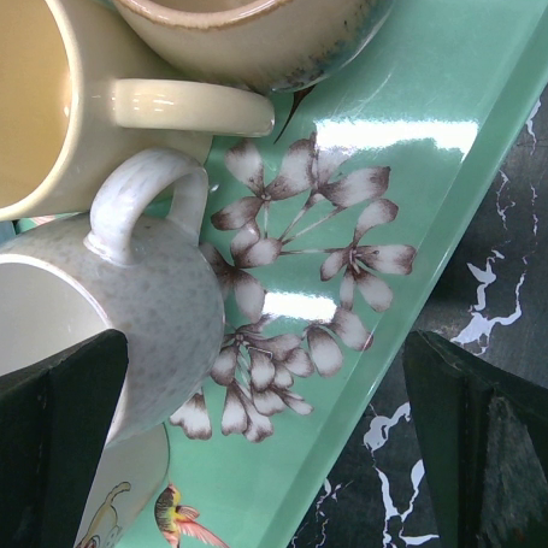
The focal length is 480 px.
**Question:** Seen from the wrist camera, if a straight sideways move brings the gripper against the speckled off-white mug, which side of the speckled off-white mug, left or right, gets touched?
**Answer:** Right

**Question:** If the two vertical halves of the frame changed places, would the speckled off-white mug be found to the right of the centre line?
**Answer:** Yes

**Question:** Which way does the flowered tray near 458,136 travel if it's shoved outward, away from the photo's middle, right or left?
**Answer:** Right

